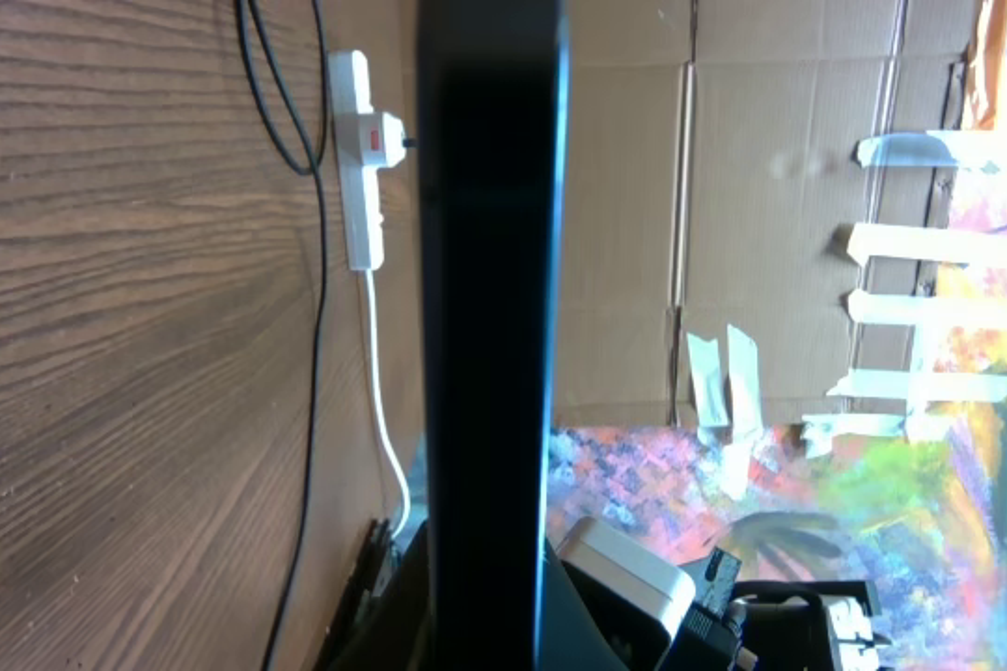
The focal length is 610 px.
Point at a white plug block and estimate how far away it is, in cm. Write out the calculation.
Position in the image: (368, 131)
Edge pixels: (360, 53), (383, 259)
Size in pixels = sqrt((383 - 360)^2 + (259 - 53)^2) = 207 px
Physical size: about 20.0 cm
Depth = focal length * physical size / size in pixels = 610 * 20.0 / 207 = 58.9 cm
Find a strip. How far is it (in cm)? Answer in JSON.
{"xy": [972, 388], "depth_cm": 105.7}
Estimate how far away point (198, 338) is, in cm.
31.3
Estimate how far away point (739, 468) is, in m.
1.10
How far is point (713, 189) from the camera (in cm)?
95.4
